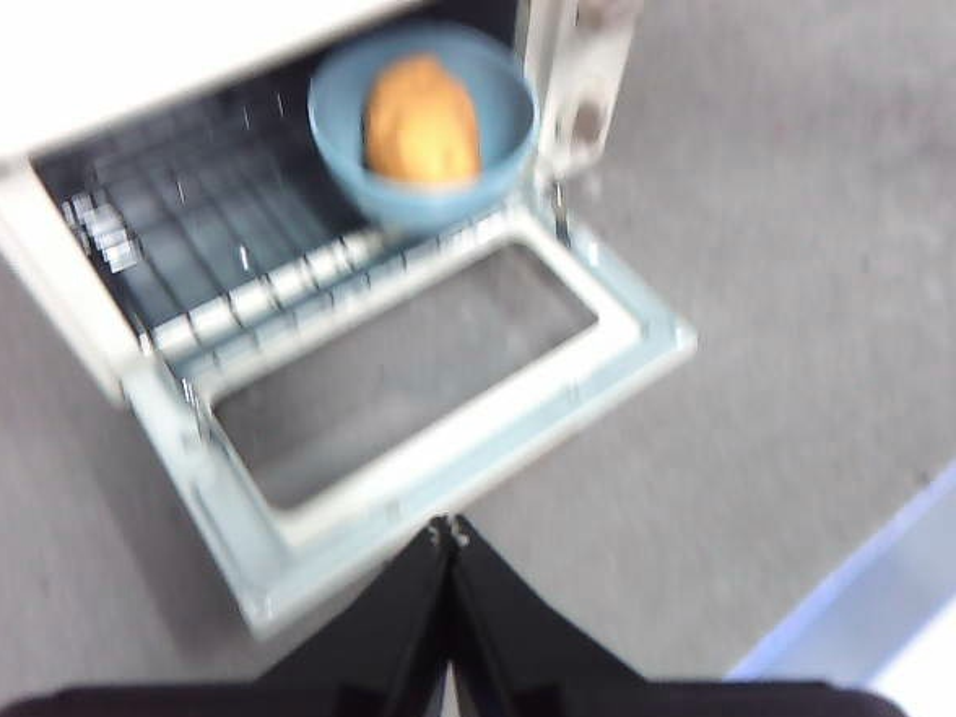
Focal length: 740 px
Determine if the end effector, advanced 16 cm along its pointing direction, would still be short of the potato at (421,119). Yes
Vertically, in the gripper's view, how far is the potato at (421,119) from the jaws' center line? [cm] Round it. 7 up
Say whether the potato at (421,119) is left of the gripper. Yes
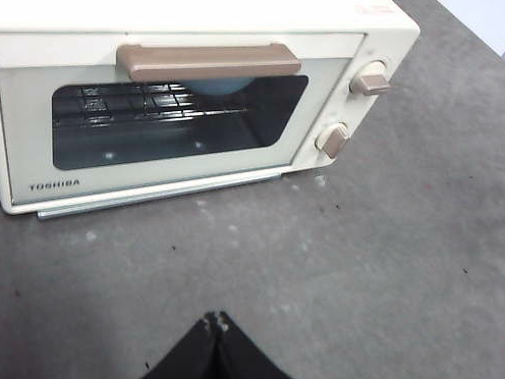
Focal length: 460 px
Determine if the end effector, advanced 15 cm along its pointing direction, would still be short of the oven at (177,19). Yes
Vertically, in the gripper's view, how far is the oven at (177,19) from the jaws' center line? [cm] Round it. 10 up
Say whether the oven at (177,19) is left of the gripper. Yes
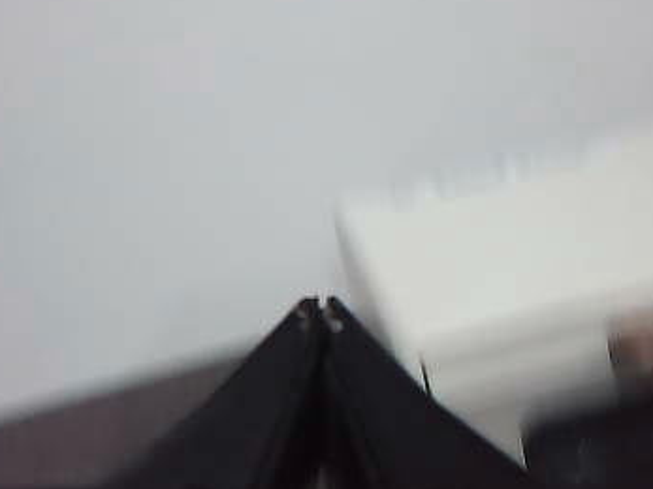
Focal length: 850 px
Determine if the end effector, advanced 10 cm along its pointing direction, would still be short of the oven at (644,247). Yes
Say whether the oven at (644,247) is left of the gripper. No
